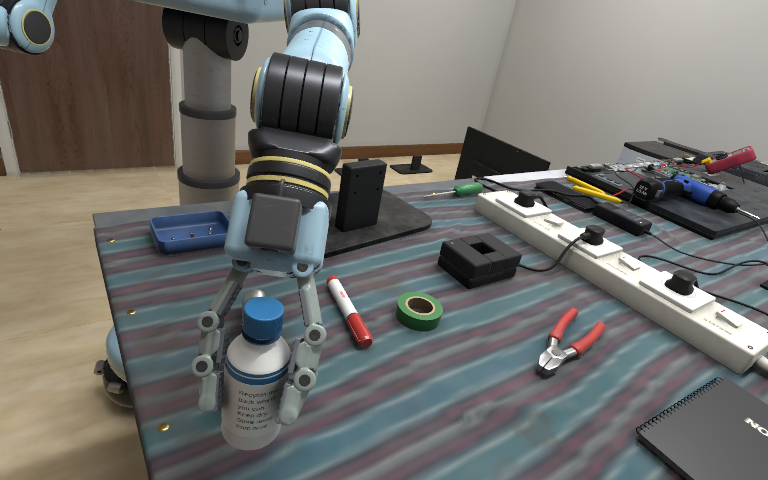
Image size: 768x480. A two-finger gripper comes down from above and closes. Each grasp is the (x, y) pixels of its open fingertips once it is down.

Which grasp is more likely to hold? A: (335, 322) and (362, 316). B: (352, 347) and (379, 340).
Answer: A

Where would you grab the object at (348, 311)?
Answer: [[322, 311], [367, 311]]

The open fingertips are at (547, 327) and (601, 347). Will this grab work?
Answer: Yes

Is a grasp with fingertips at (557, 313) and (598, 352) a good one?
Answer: Yes

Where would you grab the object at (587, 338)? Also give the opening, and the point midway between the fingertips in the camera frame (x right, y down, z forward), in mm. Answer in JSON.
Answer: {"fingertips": [[541, 331], [592, 359]], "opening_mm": 71, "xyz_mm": [247, 143, 614]}

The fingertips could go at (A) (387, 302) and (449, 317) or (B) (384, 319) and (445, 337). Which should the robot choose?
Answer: A

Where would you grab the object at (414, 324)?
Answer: [[388, 306], [447, 322]]

